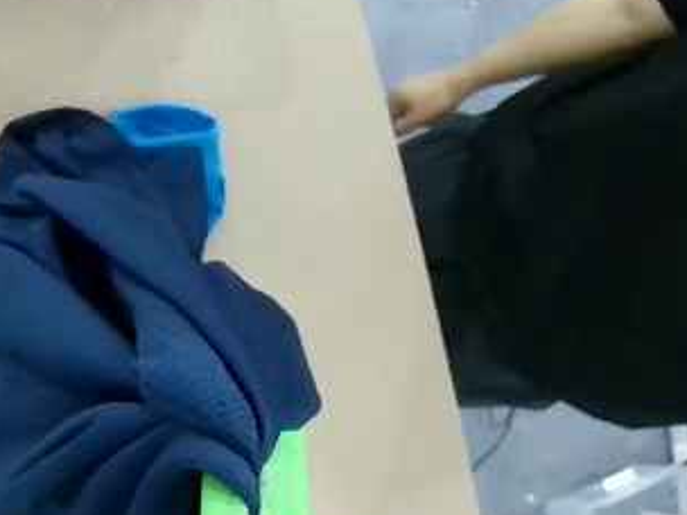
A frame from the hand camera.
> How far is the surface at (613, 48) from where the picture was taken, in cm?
70.4
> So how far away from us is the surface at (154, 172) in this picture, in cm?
58.3
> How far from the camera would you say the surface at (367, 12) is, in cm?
177.9
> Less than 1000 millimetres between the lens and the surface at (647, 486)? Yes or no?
No
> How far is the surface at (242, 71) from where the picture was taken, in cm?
70.7
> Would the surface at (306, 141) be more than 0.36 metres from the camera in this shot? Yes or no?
Yes
